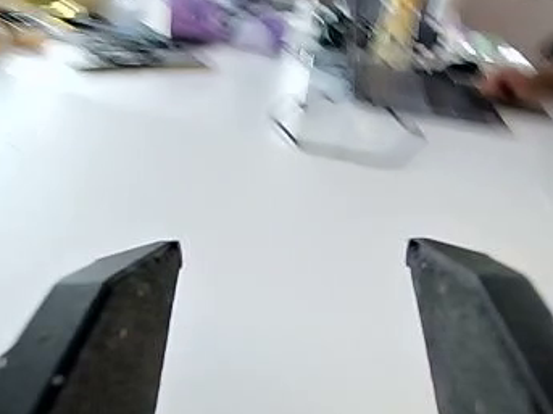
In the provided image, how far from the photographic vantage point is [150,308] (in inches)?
3.50

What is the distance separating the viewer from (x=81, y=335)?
66mm

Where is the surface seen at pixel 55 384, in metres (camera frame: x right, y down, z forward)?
(-0.026, 0.021, 0.059)

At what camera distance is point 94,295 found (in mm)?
73

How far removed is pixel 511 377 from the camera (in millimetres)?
59

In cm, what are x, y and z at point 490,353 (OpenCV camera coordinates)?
(2.9, 2.0, 6.4)

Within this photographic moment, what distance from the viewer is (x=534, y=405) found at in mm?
55

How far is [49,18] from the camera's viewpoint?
0.803 meters

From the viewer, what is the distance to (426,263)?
0.296 ft

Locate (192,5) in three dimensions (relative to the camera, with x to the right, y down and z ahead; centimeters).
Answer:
(-13.8, -33.5, 84.3)

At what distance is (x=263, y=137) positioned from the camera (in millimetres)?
488

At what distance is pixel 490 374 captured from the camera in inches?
2.50
